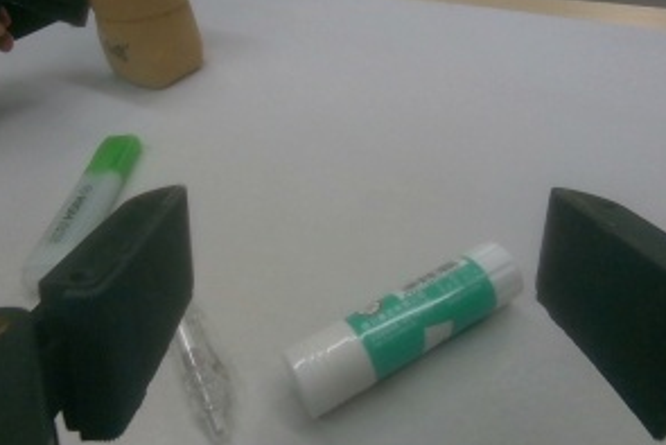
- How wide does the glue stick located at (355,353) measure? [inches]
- 0.9 in.
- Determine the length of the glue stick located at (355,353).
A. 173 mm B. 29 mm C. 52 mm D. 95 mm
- D.
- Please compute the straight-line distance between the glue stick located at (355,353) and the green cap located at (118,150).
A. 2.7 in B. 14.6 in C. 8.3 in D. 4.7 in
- C.
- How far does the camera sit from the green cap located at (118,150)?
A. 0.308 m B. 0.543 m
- A.
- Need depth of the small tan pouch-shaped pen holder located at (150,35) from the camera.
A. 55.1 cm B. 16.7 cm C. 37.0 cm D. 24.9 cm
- C.
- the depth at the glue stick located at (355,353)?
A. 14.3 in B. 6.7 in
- B.
